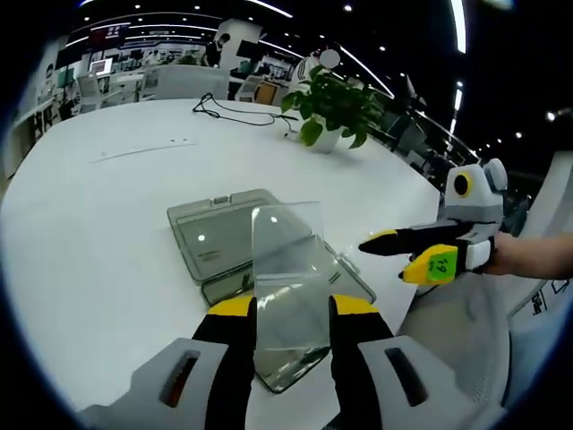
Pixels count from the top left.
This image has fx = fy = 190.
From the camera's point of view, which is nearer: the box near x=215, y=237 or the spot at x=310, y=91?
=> the box near x=215, y=237
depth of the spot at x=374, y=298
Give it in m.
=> approx. 0.192 m
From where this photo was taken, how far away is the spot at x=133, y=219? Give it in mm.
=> approx. 201 mm
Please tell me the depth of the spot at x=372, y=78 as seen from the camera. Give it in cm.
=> approx. 368.7 cm
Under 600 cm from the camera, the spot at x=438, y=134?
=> yep
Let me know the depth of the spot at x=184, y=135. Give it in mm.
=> approx. 427 mm
